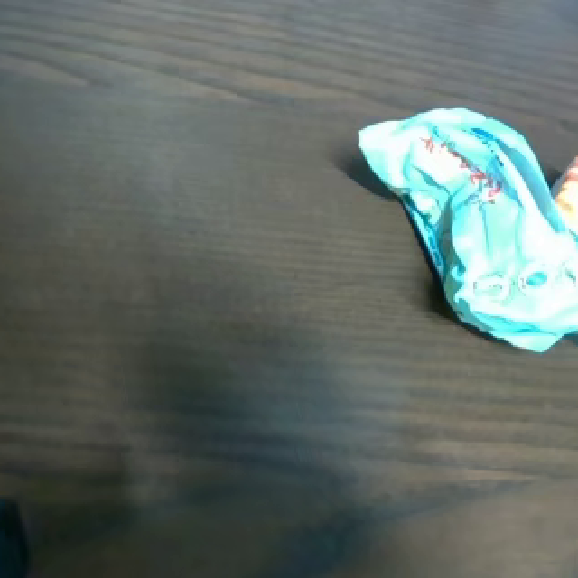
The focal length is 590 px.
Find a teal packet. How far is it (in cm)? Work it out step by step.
Position in the image: (452, 161)
Edges: (424, 112), (556, 341)
Size in the image = √((556 - 424)² + (341 - 112)²) = 264 px
Actual size ≈ 10.3 cm
Depth = focal length × actual size / size in the image = 590 × 10.3 / 264 = 23.0 cm
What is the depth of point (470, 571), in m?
0.185
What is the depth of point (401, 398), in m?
0.210
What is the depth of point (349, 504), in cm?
18.8
